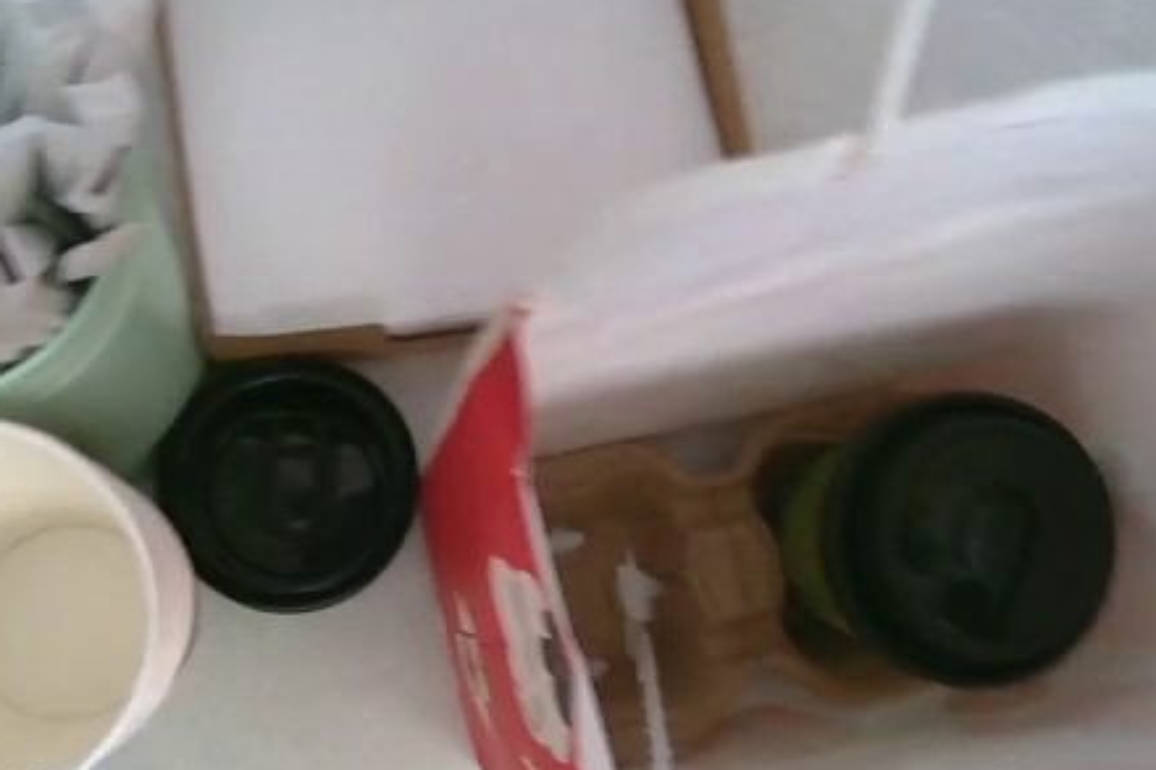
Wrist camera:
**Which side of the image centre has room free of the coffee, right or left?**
left

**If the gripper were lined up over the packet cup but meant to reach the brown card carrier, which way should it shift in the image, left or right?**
right

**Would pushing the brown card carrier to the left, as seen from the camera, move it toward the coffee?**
no

